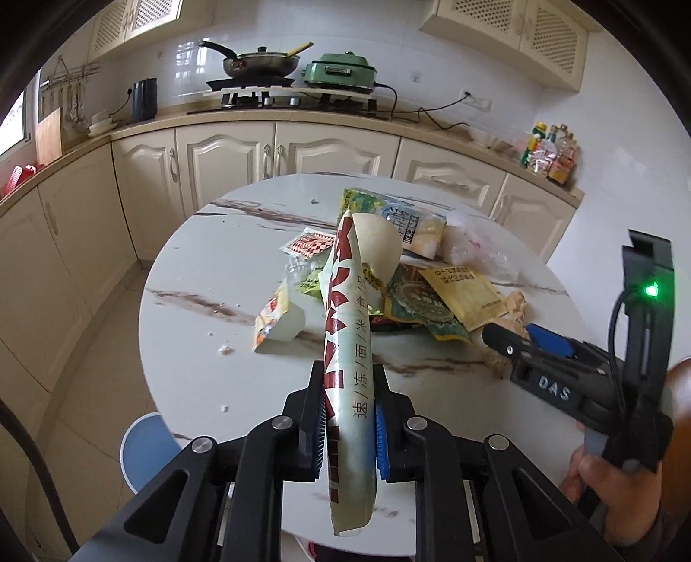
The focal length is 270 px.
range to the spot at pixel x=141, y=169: 77.6 cm
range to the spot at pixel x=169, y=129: 68.4 cm
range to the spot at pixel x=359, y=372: 9.8 cm
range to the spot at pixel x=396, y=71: 93.7 cm
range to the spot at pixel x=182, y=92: 96.7 cm
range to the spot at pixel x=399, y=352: 27.7 cm
